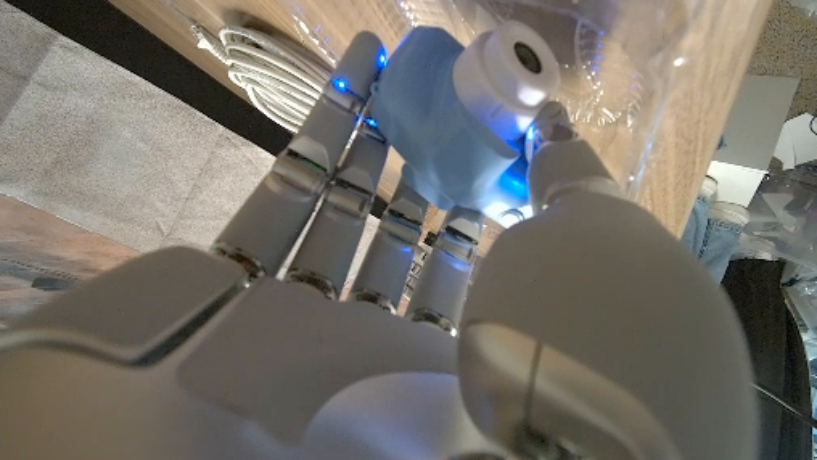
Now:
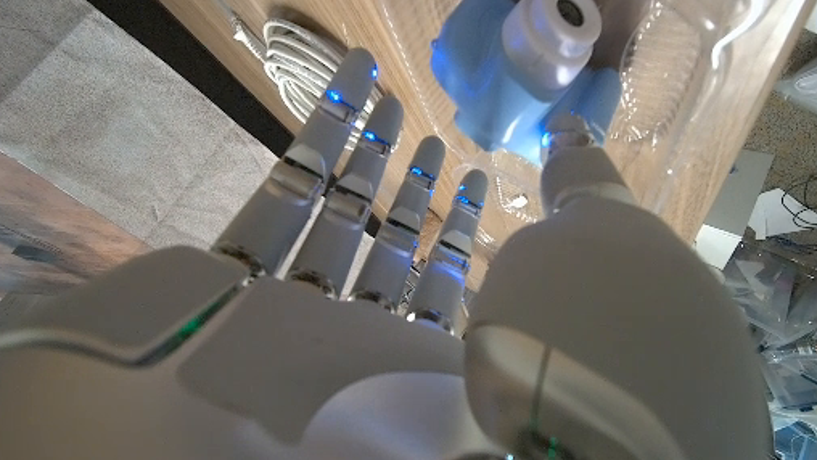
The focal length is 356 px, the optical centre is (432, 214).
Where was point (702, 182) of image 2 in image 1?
[688, 159]
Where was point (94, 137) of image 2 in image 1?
[86, 164]
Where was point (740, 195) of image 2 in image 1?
[762, 127]
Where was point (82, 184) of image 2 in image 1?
[84, 211]
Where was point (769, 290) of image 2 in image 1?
[799, 221]
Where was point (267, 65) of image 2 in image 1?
[230, 73]
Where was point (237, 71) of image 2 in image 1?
[215, 75]
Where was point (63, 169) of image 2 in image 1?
[63, 200]
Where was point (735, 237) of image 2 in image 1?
[759, 171]
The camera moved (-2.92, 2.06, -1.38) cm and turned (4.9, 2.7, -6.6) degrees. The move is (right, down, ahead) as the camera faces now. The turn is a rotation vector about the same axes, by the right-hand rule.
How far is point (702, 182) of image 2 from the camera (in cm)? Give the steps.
Match in image 1: (688, 159)
Lens distortion: small
Corrected for the turn = (688, 159) rotated by (-4.9, -2.7, 6.6) degrees = (665, 219)
Parallax in x = 665 - 702 = -37 px
Pixels from centre = 665 - 432 = 233 px
Depth = (focal length * move right - pixels from centre * move ahead) / parallax = (356 * (-2.92) - 233 * (-1.38)) / (-37) = (-1039.52 - (-321.54)) / (-37) = -717.98 / (-37) = 19.4 cm
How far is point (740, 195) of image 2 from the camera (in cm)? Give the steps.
Match in image 1: (762, 127)
Lens distortion: small
Corrected for the turn = (762, 127) rotated by (-4.9, -2.7, 6.6) degrees = (734, 197)
Parallax in x = 734 - 740 = -6 px, too small to triangulate
Depth ≈ 117.9 cm
